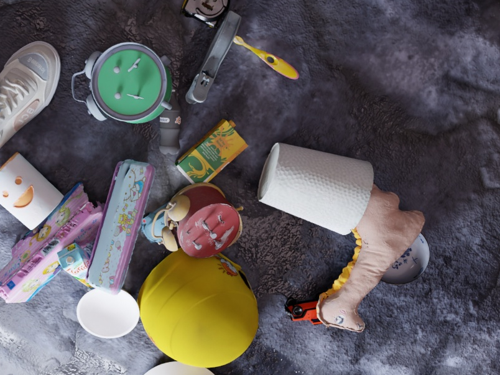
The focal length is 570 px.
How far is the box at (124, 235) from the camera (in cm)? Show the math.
Edge pixels: (136, 160), (101, 290)
Real span ≈ 21.8 cm
Apparent span = sqrt((136 - 101)^2 + (290 - 160)^2) = 135 px
Depth = focal length * real span / apparent span = 570 * 21.8 / 135 = 92.0 cm
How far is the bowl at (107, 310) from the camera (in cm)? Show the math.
Edge pixels: (75, 312), (139, 312)
Real span ≈ 11.5 cm
Apparent span = 139 - 75 = 64 px
Depth = focal length * real span / apparent span = 570 * 11.5 / 64 = 102.4 cm
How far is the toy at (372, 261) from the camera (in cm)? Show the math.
Edge pixels: (397, 195), (333, 327)
Real span ≈ 26.4 cm
Apparent span = sqrt((397 - 333)^2 + (327 - 195)^2) = 147 px
Depth = focal length * real span / apparent span = 570 * 26.4 / 147 = 102.4 cm
